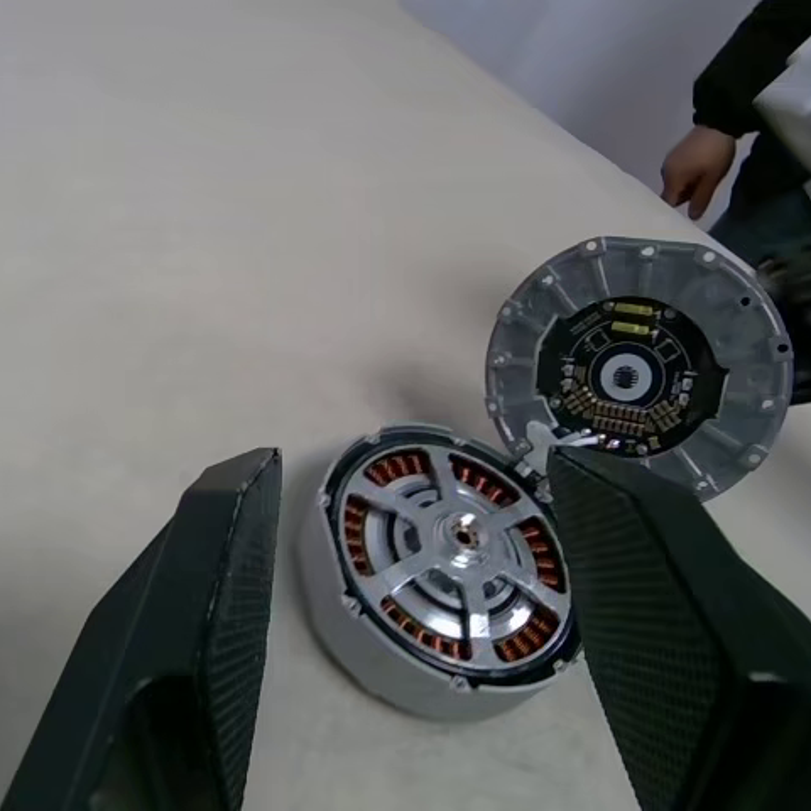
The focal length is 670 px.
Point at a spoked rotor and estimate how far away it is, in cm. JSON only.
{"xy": [451, 553], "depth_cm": 18.4}
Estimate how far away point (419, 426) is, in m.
0.214
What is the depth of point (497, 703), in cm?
16.6
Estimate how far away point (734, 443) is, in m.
0.188
